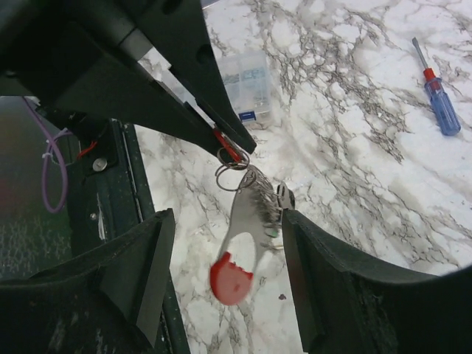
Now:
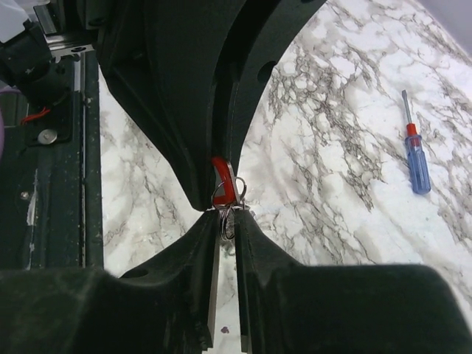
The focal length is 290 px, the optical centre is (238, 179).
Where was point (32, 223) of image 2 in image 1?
[103, 238]
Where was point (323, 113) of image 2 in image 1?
[336, 83]
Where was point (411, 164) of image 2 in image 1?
[435, 108]
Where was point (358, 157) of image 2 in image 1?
[378, 115]
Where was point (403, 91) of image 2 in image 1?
[413, 38]
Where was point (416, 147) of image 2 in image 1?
[437, 91]
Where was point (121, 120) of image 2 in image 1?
[155, 136]
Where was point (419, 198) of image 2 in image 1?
[450, 140]
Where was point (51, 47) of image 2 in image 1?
moved
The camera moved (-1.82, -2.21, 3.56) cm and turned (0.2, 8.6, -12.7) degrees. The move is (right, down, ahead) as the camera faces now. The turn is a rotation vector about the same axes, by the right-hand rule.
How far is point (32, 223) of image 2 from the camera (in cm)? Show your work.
Match in image 1: (103, 238)
Lens distortion: small
Without the rotation = (103, 238) rotated by (-0.2, -8.6, 12.7) degrees = (35, 205)
Parallax in y = 205 - 223 = -18 px
Pixels from centre = 205 - 179 = 26 px
Depth = (focal length · move down - pixels from centre · move ahead) / parallax = (290 · (-2.21) - 26 · 3.56) / (-18) = (-640.9 - 92.56) / (-18) = -733.46 / (-18) = 40.7 cm
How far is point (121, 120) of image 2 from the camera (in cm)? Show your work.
Match in image 1: (155, 136)
Lens distortion: small
Without the rotation = (155, 136) rotated by (-0.2, -8.6, 12.7) degrees = (118, 112)
Parallax in y = 112 - 120 = -8 px, too small to triangulate
Estimated depth ≈ 48.6 cm
